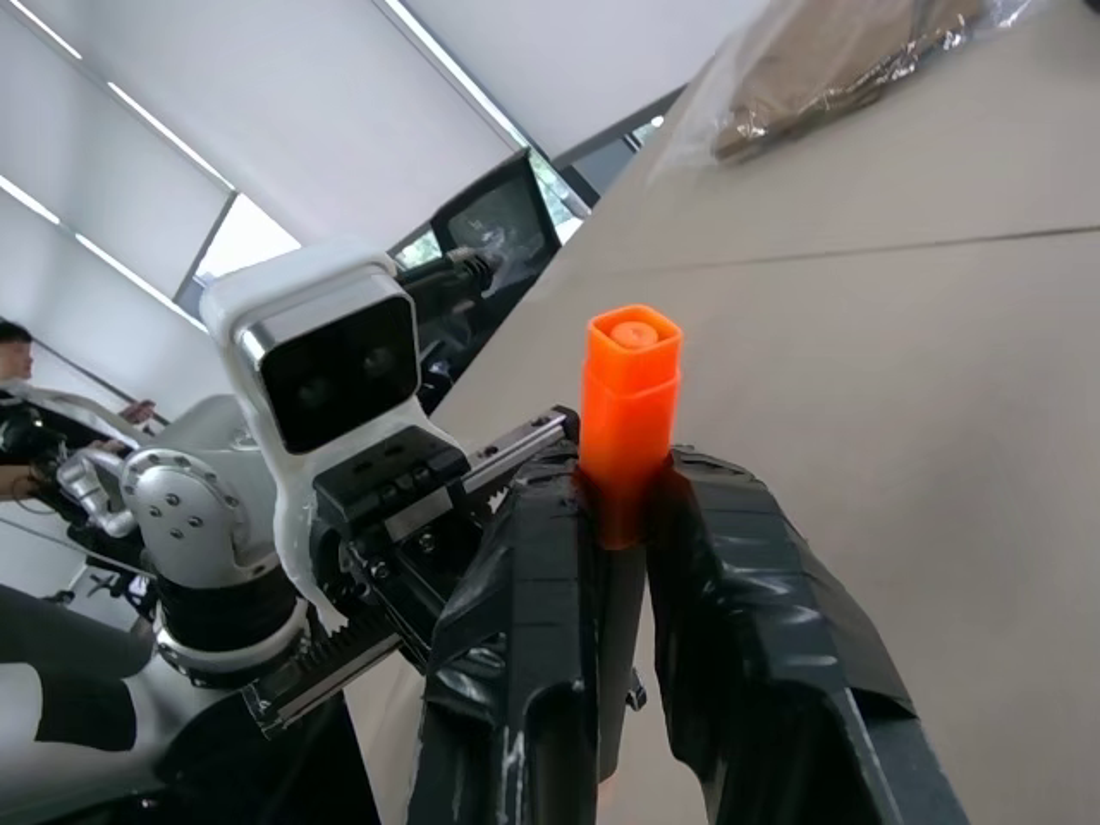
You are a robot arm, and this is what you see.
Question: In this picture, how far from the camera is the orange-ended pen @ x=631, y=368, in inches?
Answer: Looks like 3.2 inches.

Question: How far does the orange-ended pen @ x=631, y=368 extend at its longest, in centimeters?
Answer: Around 3.2 centimeters long.

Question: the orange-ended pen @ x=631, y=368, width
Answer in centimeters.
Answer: Around 1.1 centimeters, I'd say.

